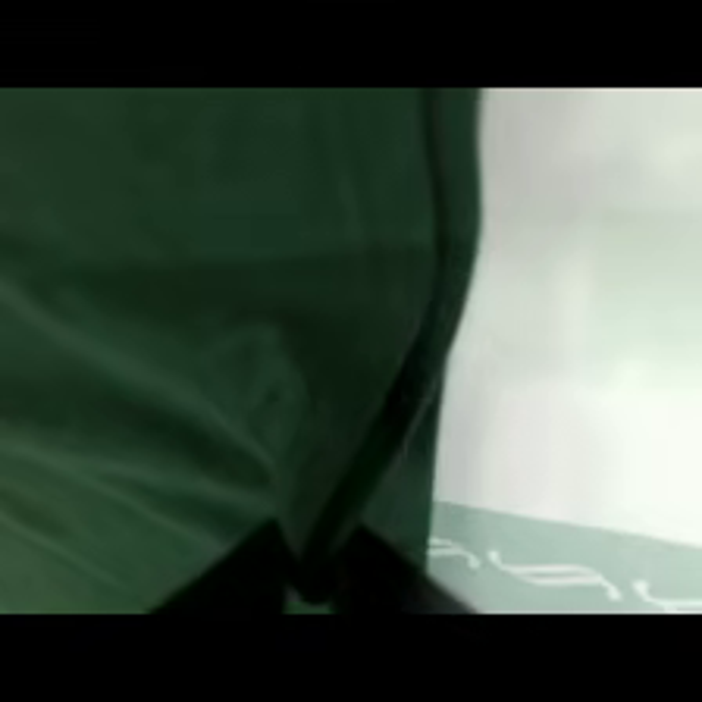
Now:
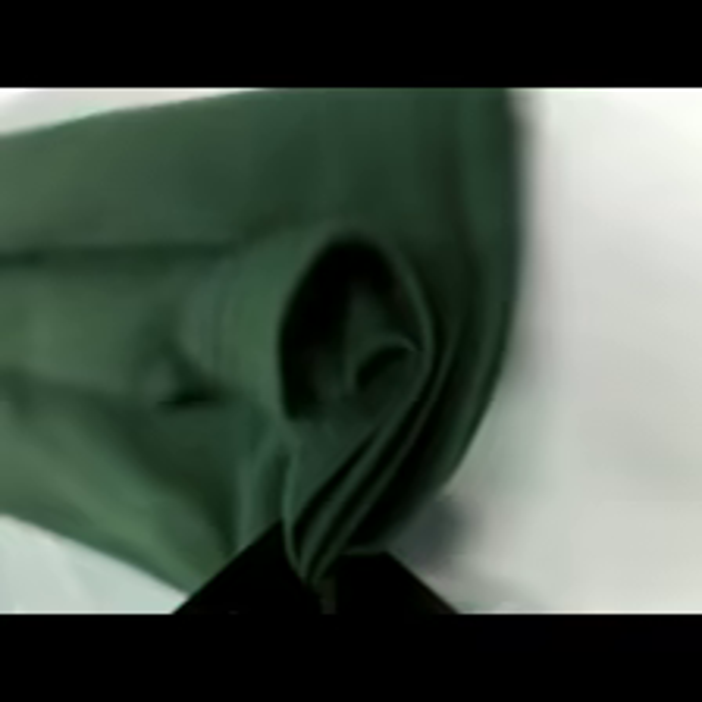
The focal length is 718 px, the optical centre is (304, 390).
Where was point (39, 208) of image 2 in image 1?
out of view
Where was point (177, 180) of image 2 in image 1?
out of view
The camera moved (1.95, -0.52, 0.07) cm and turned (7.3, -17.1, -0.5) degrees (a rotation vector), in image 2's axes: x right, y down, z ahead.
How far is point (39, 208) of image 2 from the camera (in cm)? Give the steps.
Same point in image 1: out of view, so can't triangulate
Depth ≈ 21.9 cm
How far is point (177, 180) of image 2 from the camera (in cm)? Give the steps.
Same point in image 1: out of view, so can't triangulate
Depth ≈ 19.0 cm
